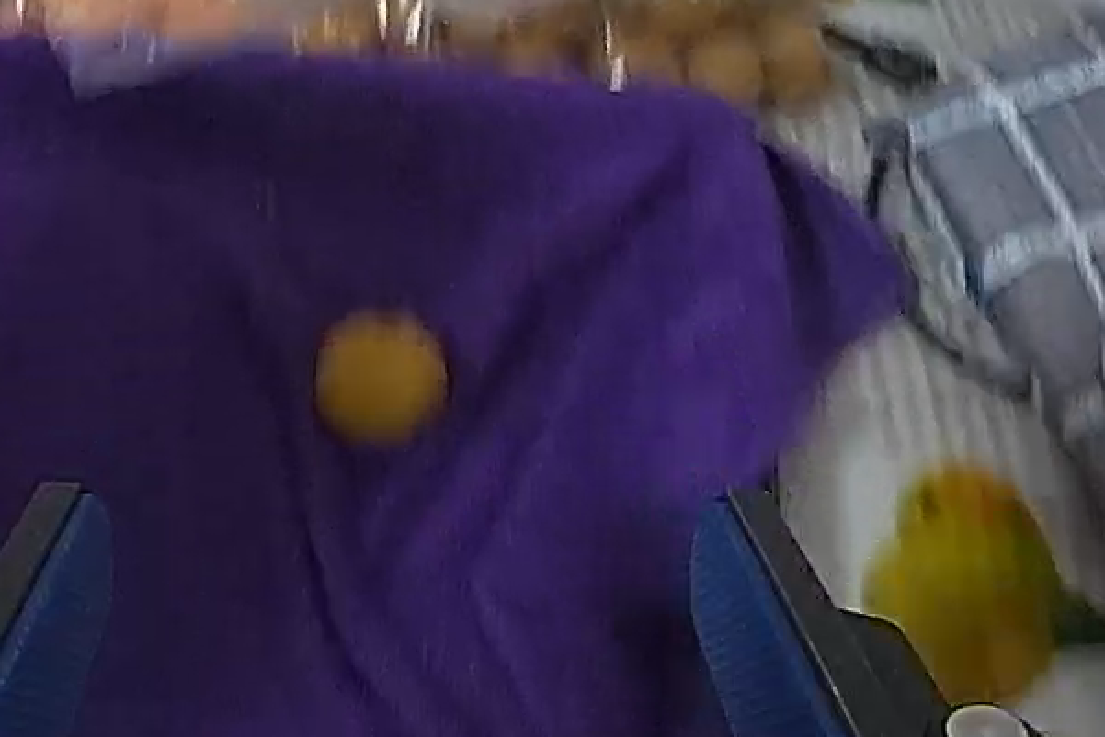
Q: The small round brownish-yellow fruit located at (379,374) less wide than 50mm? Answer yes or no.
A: Yes.
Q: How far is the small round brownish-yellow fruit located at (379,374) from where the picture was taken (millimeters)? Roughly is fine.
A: About 235mm.
